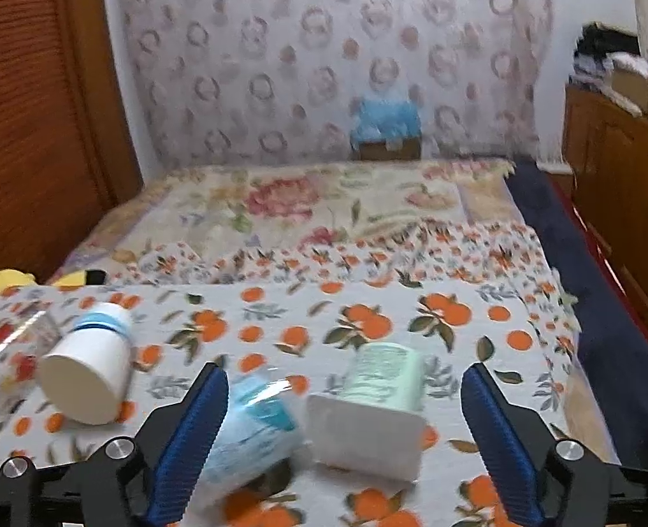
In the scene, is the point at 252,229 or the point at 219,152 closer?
the point at 252,229

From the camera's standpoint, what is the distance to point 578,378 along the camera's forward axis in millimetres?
518

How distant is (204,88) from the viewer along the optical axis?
196.7 centimetres

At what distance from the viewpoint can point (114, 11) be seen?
5.566 feet

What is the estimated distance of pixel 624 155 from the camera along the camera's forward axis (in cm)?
120.7

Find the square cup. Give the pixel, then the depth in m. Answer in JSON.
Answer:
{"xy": [373, 408], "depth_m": 0.176}

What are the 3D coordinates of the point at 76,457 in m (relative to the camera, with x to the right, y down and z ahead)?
(-0.184, 0.141, 0.221)

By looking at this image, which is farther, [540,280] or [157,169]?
[157,169]

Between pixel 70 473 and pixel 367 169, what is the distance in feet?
4.424

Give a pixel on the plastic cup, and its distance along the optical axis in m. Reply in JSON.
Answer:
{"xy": [252, 427], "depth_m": 0.186}

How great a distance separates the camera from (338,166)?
4.582 feet

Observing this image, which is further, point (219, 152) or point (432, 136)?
point (219, 152)

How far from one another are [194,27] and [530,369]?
221.9 cm

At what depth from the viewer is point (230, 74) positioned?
1.911 m

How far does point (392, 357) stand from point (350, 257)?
68.2 cm

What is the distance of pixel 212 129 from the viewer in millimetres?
2099

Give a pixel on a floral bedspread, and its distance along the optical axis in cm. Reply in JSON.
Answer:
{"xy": [315, 204], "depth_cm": 115.0}

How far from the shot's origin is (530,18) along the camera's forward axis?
4.824 ft

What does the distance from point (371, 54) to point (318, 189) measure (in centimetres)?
101.6

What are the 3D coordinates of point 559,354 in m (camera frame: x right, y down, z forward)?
(0.391, 0.152, 0.560)
